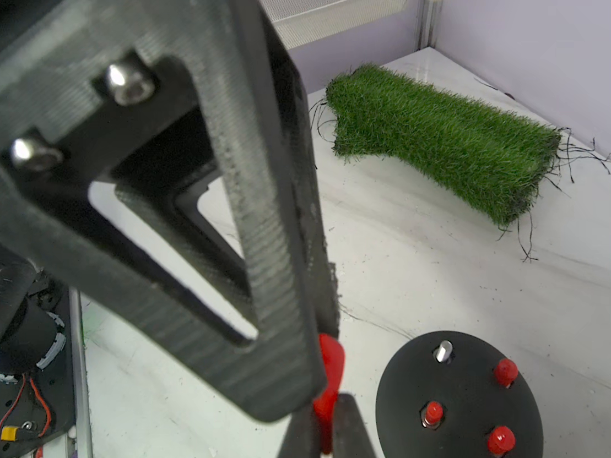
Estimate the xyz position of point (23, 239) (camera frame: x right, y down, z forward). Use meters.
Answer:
(-0.047, 0.001, 0.065)

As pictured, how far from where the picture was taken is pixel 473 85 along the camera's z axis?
648 millimetres

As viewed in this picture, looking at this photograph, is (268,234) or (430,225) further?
(430,225)

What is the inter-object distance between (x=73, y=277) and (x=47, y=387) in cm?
42.2

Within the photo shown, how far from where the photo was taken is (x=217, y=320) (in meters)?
0.072

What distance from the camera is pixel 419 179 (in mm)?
522

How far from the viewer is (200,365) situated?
0.068 meters

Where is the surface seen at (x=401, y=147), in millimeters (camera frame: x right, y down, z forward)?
(139, -110, 518)

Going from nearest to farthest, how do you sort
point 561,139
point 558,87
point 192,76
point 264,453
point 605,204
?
point 192,76
point 264,453
point 605,204
point 561,139
point 558,87

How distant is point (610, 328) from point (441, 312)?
0.547ft

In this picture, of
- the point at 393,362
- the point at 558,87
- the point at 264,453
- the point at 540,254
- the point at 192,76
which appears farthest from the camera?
the point at 558,87

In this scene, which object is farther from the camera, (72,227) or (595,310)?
(595,310)

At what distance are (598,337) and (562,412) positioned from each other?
89 millimetres

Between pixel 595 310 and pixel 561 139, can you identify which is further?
pixel 561 139

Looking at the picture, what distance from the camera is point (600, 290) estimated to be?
15.60 inches

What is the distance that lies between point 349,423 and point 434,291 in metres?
0.364

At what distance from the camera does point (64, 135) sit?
64 millimetres

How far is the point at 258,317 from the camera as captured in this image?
0.066 meters

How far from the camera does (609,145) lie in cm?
52.4

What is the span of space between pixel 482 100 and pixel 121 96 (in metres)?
0.669

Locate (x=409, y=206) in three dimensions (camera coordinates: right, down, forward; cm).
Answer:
(14.2, -3.0, 49.5)

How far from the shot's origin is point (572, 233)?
0.441 metres
